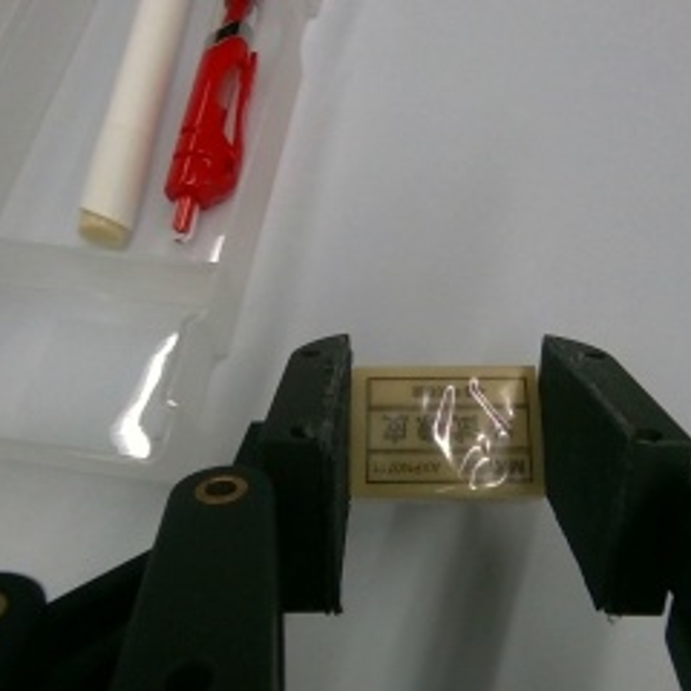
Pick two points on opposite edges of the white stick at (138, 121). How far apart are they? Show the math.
True span ≈ 1.3 cm
Endpoints: (105, 113), (158, 127)
Apparent span = √((158 - 105)² + (127 - 113)²) = 55 px
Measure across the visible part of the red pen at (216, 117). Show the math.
True span ≈ 1.5 cm
Endpoints: (188, 110), (246, 126)
Apparent span = √((246 - 188)² + (126 - 110)²) = 60 px
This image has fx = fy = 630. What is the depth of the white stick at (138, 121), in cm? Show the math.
Distance = focal length · true span / apparent span = 630 · 1.3 / 55 = 14.9 cm
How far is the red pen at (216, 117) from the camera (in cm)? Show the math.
Distance = focal length · true span / apparent span = 630 · 1.5 / 60 = 15.8 cm
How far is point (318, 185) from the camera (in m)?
0.160
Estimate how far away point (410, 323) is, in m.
0.144
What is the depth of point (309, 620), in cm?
12.1
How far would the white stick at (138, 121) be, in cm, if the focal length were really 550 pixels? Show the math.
Distance = focal length · true span / apparent span = 550 · 1.3 / 55 = 13.0 cm
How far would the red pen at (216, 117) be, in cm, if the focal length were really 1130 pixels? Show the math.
Distance = focal length · true span / apparent span = 1130 · 1.5 / 60 = 28.2 cm
